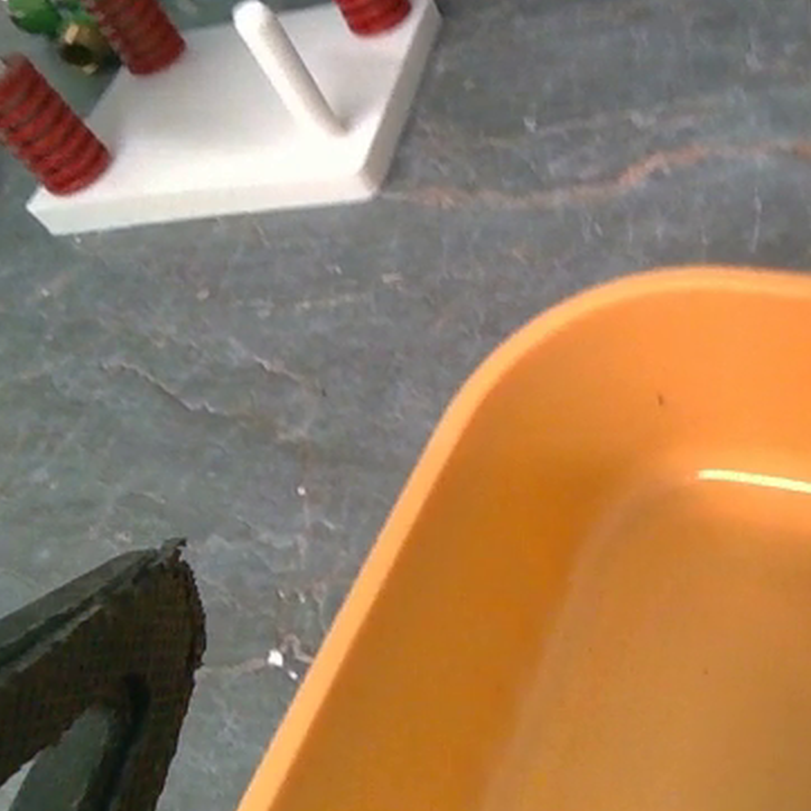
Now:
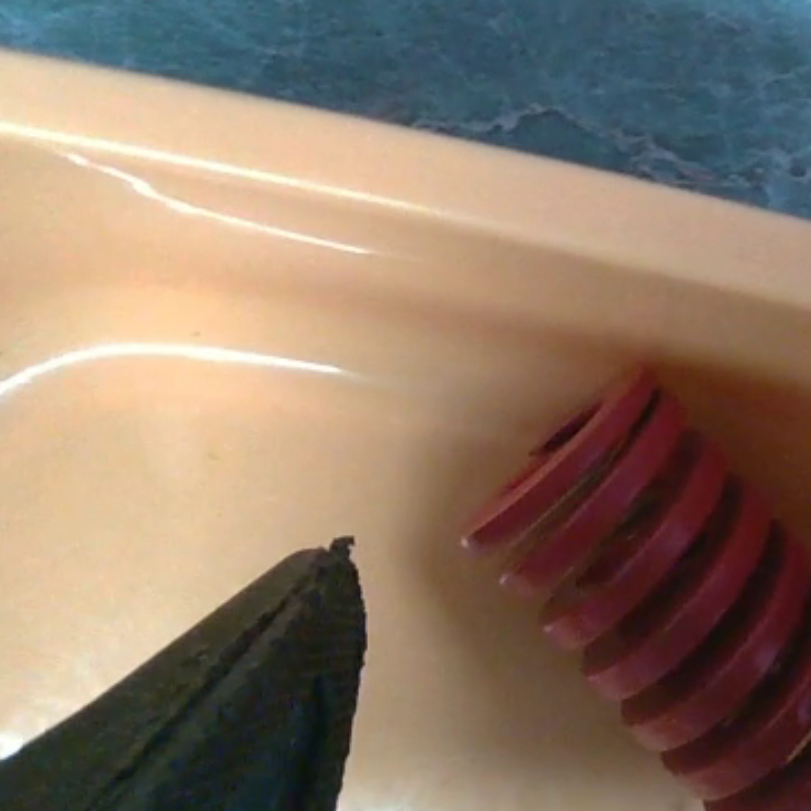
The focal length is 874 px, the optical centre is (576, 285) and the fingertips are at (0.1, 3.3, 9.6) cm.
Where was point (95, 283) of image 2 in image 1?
[722, 434]
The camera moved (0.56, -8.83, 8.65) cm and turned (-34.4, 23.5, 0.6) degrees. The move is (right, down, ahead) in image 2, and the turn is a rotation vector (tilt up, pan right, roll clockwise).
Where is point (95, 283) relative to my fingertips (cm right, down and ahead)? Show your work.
Match in image 1: (722, 434)
Lens distortion: small
With the camera's turn undone = (722, 434) rotated by (34.4, -23.5, -0.6) degrees = (341, -128)
Parallax in y = -128 - 283 = -411 px
Pixels from centre = -128 - 285 = -413 px
Depth = (focal length × move down - pixels from centre × move ahead) / parallax = (874 × (-8.83) - (-413) × 8.65) / (-411) = (-7717.42 - (-3572.45)) / (-411) = -4144.97 / (-411) = 10.1 cm
Right of the camera = (x - centre x) × depth / focal length = (95 - 576) × 10.1 / 874 = -5.6 cm
Down from the camera = (y - centre y) × depth / focal length = (283 - 285) × 10.1 / 874 = 0.0 cm
Offset = (right, down, depth) - fingertips = (-5.6, 0.0, 10.1) - (0.1, 3.3, 9.6) = (-5.7, -3.3, 0.5) cm
Would closing now pinch that exact spot? no
